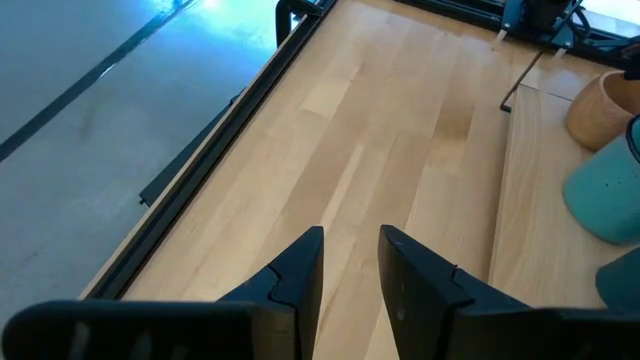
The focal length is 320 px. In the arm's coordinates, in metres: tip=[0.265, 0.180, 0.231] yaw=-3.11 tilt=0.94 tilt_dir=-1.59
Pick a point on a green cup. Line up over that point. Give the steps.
Green cup: at (601, 191)
Where the gripper would land: (317, 341)
Offset right in the picture ~ 0.272 m
Offset up in the picture ~ 0.122 m
Picture right, in the arm's axes = (cos(yaw), sin(yaw)) = (cos(-3.11), sin(-3.11)) = (-1.000, -0.032)
Picture up, in the arm's axes = (-sin(yaw), cos(yaw)) = (0.032, -1.000)
Move = offset right * picture right + offset up * picture up = 0.272 * (-1.000, -0.032) + 0.122 * (0.032, -1.000) = (-0.268, -0.131) m
Target = tip + move = (0.265, 0.180) + (-0.268, -0.131) = (-0.003, 0.049) m
Length of the move = sqrt((-0.268)**2 + (-0.131)**2) = 0.298 m
Already lined up (within 0.02 m)? 0.298 >= 0.02, so no
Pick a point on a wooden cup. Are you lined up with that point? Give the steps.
Wooden cup: at (605, 105)
Where the gripper would land: (317, 341)
Offset right in the picture ~ 0.325 m
Offset up in the picture ~ 0.236 m
Picture right, in the arm's axes = (cos(yaw), sin(yaw)) = (cos(-3.11), sin(-3.11)) = (-1.000, -0.032)
Picture up, in the arm's axes = (-sin(yaw), cos(yaw)) = (0.032, -1.000)
Move = offset right * picture right + offset up * picture up = 0.325 * (-1.000, -0.032) + 0.236 * (0.032, -1.000) = (-0.317, -0.246) m
Target = tip + move = (0.265, 0.180) + (-0.317, -0.246) = (-0.052, -0.066) m
Length of the move = sqrt((-0.317)**2 + (-0.246)**2) = 0.401 m
Lined up (within 0.02 m)? 0.401 >= 0.02, so no
